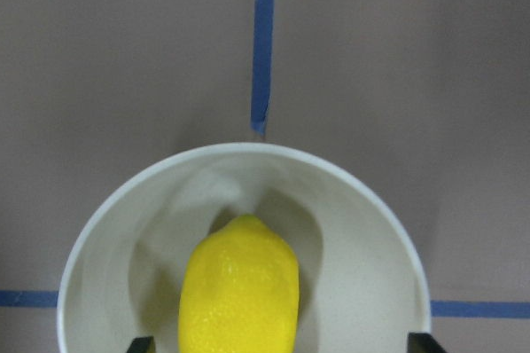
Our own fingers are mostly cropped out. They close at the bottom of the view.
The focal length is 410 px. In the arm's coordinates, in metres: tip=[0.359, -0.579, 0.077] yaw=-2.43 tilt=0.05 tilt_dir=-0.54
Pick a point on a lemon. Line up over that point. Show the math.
Lemon: at (237, 324)
Spot straight below the gripper: (276, 323)
Error right in the picture ≈ -0.017 m
Error up in the picture ≈ 0.002 m
Picture right, in the arm's axes = (cos(yaw), sin(yaw)) = (cos(-2.43), sin(-2.43)) = (-0.757, -0.653)
Picture up, in the arm's axes = (-sin(yaw), cos(yaw)) = (0.653, -0.757)
Move = error right × picture right + error up × picture up = -0.017 × (-0.757, -0.653) + 0.002 × (0.653, -0.757) = (0.014, 0.010) m
New position = tip + move = (0.359, -0.579) + (0.014, 0.010) = (0.373, -0.569) m
Distance to move = √(0.014² + 0.010²) = 0.017 m
Lined up before moving (within 0.02 m)? 0.017 < 0.02, so yes
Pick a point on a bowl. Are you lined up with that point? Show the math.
Bowl: at (363, 288)
Spot straight below the gripper: (276, 323)
Error right in the picture ≈ 0.045 m
Error up in the picture ≈ 0.008 m
Picture right, in the arm's axes = (cos(yaw), sin(yaw)) = (cos(-2.43), sin(-2.43)) = (-0.757, -0.653)
Picture up, in the arm's axes = (-sin(yaw), cos(yaw)) = (0.653, -0.757)
Move = error right × picture right + error up × picture up = 0.045 × (-0.757, -0.653) + 0.008 × (0.653, -0.757) = (-0.029, -0.035) m
New position = tip + move = (0.359, -0.579) + (-0.029, -0.035) = (0.330, -0.614) m
Distance to move = √((-0.029)² + (-0.035)²) = 0.045 m
Lined up (within 0.02 m)? 0.045 ≥ 0.02, so no
